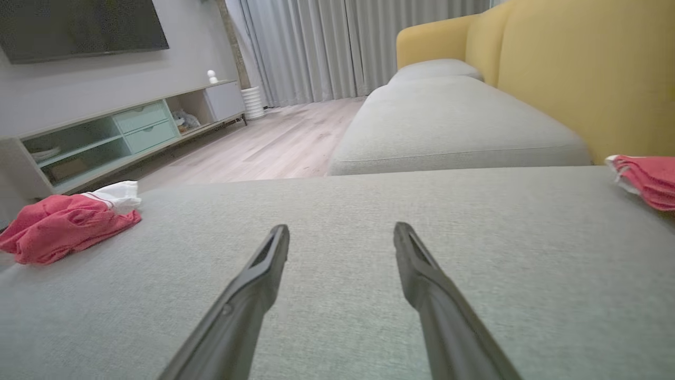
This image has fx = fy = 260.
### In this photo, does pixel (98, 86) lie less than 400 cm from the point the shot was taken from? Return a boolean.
true

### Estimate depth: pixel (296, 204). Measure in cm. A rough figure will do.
35 cm

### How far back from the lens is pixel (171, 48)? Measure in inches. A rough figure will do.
96 in

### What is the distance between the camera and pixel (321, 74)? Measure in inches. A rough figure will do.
137 in

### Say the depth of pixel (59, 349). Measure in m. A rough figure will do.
0.21 m

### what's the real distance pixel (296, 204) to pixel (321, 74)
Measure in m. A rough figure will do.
3.63 m

